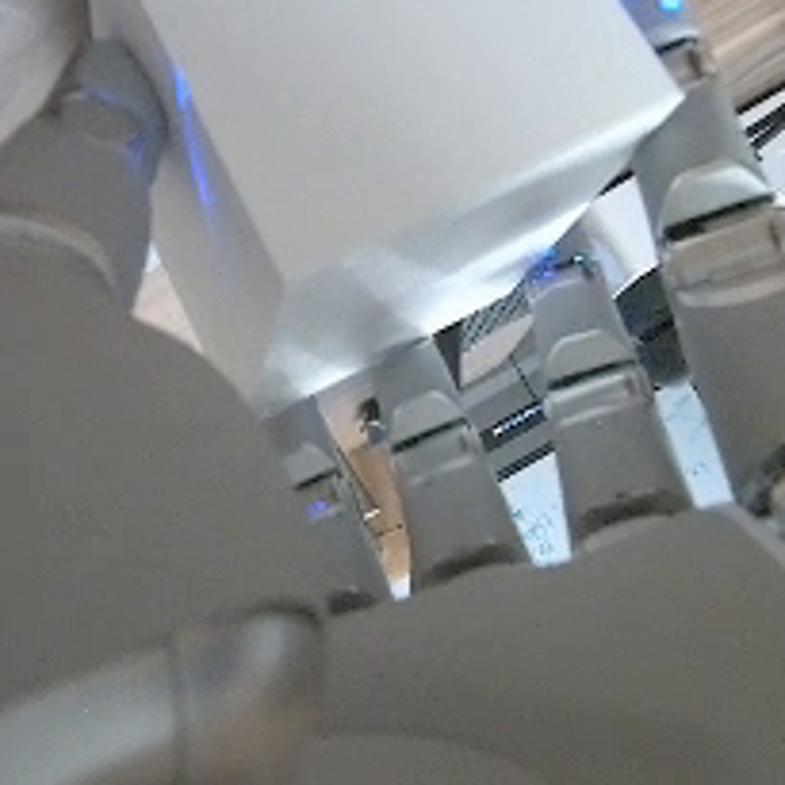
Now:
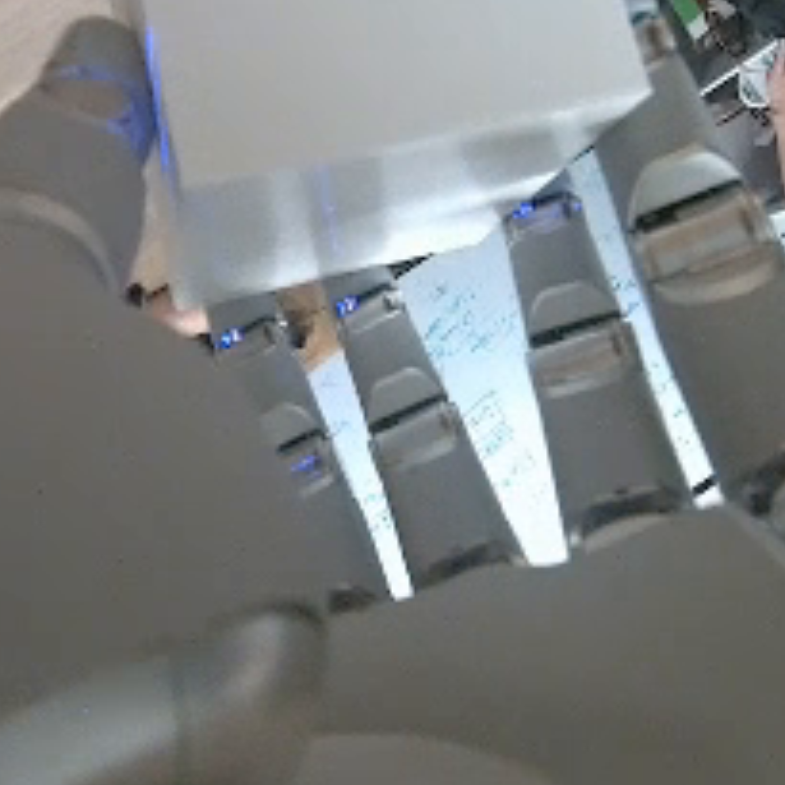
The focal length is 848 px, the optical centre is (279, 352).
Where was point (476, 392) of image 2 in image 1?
hidden
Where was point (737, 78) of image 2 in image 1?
out of view
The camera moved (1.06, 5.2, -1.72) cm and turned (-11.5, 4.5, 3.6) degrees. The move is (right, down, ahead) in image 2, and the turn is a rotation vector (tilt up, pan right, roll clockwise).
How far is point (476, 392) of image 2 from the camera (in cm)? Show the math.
Same point in image 1: hidden, so can't triangulate
Depth ≈ 198.7 cm
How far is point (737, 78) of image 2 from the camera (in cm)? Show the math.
Same point in image 1: out of view, so can't triangulate
Depth ≈ 179.4 cm
